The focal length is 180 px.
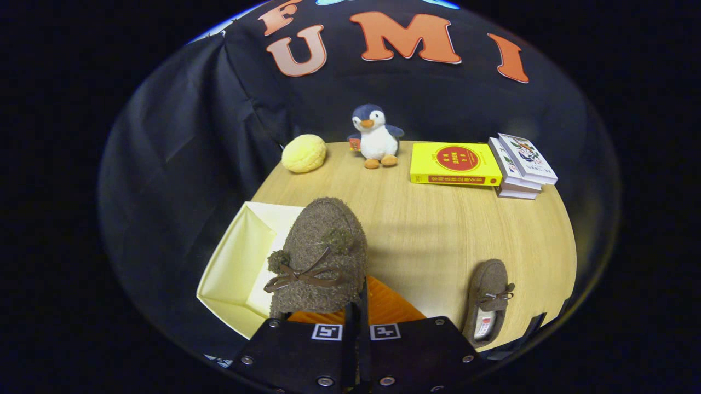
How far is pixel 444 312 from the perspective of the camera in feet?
0.849

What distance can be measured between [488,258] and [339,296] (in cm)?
37.6

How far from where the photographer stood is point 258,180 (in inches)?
40.69

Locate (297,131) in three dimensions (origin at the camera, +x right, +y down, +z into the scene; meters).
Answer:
(-0.373, -0.524, 1.002)

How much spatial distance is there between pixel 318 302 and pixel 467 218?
1.364 feet

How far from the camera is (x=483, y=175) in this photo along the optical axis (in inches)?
15.00

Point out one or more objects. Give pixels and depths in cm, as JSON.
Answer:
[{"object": "open box", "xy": [230, 268], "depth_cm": 29.8}]

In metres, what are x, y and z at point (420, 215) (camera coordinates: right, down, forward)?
(0.157, 0.032, 0.418)

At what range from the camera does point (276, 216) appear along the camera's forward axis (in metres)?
0.358

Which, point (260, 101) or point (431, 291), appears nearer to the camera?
point (431, 291)

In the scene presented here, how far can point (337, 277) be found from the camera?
0.340ft

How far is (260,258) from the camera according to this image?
1.287 feet

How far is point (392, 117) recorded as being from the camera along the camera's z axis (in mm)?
676

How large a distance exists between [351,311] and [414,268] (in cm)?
29.6

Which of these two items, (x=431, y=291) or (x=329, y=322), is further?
(x=431, y=291)

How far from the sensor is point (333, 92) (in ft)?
2.162

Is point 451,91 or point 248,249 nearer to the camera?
point 248,249

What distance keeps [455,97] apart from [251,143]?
1091mm
